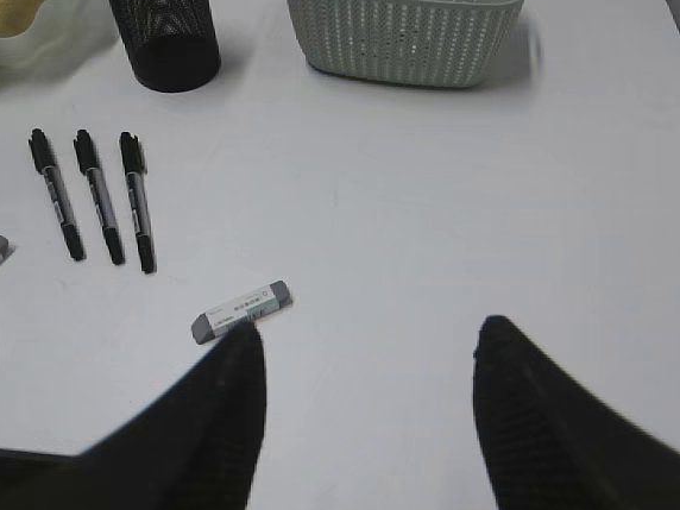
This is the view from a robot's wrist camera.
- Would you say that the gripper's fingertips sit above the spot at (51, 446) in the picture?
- yes
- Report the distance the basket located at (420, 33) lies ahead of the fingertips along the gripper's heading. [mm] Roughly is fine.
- 396 millimeters
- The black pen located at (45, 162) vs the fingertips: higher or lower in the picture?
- higher
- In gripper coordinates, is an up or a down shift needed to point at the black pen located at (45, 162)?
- down
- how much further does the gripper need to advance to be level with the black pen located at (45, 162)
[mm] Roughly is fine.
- 331 millimeters
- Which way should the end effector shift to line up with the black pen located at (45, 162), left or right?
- left
